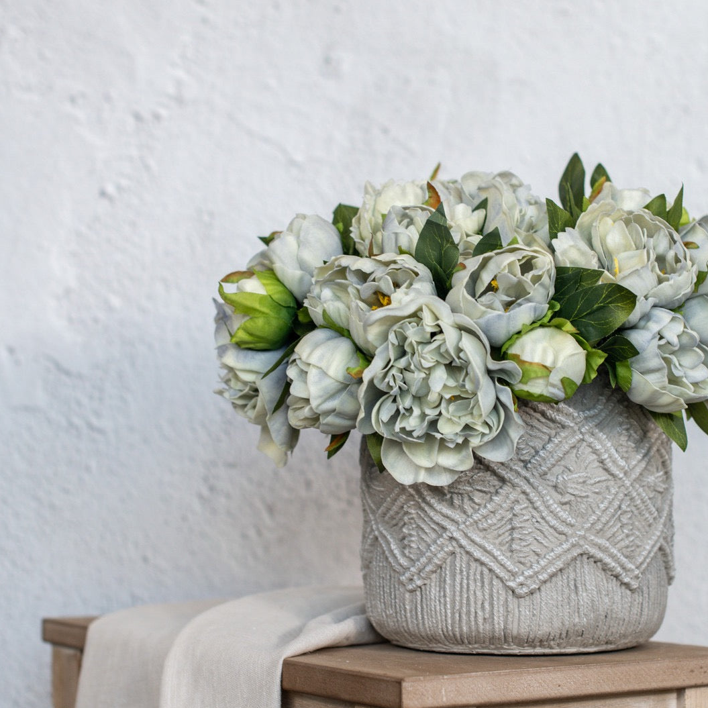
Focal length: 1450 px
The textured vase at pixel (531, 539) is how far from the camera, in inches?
Approximately 36.3 in
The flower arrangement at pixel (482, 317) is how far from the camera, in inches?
Approximately 34.3 in
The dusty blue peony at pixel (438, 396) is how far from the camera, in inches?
Approximately 33.8 in
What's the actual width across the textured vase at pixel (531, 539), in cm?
Approximately 20.7 cm
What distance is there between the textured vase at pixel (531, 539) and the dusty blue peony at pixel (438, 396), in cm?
Approximately 12.7 cm
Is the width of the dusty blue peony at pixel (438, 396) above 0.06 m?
Yes
